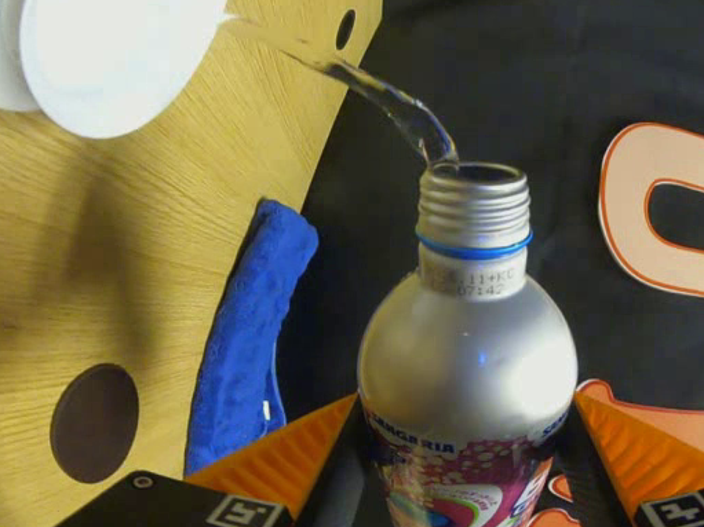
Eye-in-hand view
Operator: How far is the surface at (692, 120) from the surface at (299, 358)? Tell me briefly.
Robot: About 65.1 cm apart.
Operator: Farther one, the surface at (555, 293) or the surface at (396, 174)? Tell me briefly.
Robot: That's the surface at (396, 174).
Operator: How far away from the viewer does the surface at (376, 376) sit? Tell me briefly.
Robot: About 11.0 cm from the camera.
